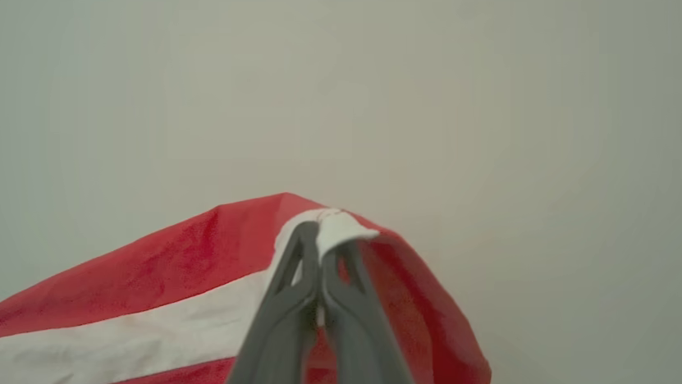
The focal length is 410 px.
What's the range from the camera to point (517, 8)? 34.4 cm
Need depth of point (232, 81) from the camera. 43.4 cm
Camera-wise, point (260, 57) or point (574, 186), which is closer? point (574, 186)
What distance separates point (193, 63) from the camera? 43.9 cm
What's the z-distance of point (264, 34) from the camera? 41.5 cm
